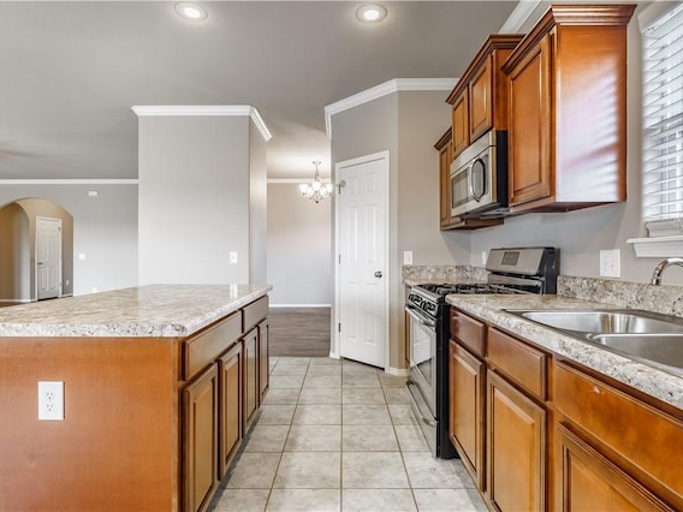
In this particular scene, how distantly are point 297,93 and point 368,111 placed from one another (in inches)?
29.0

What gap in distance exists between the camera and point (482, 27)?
2720mm

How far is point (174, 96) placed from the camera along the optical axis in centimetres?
383

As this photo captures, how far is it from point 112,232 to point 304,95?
5735 millimetres

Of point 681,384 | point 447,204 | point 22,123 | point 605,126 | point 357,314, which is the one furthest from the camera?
point 22,123

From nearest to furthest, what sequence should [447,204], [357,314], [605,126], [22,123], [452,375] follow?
[605,126], [452,375], [447,204], [357,314], [22,123]

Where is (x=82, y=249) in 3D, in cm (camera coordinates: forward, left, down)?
(757, 516, -13)

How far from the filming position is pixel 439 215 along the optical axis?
3.56m

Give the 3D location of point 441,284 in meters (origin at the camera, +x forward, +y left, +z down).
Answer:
(2.83, -0.75, 0.21)

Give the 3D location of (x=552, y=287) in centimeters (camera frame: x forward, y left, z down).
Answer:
(210, -117, 18)

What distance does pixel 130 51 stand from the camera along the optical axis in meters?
3.01

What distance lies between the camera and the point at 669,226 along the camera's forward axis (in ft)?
4.46

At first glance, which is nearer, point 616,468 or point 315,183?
point 616,468

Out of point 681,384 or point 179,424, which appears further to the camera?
point 179,424

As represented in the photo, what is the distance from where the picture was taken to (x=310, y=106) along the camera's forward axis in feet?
13.6

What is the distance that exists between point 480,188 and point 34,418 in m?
2.18

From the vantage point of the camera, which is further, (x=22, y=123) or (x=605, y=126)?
(x=22, y=123)

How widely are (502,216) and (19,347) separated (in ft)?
8.70

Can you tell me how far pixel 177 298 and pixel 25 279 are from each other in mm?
9123

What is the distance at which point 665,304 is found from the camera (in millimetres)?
1360

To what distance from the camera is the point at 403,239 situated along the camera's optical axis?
357 centimetres

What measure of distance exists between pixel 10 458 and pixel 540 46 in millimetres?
2478

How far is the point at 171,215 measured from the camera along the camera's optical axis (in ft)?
13.8
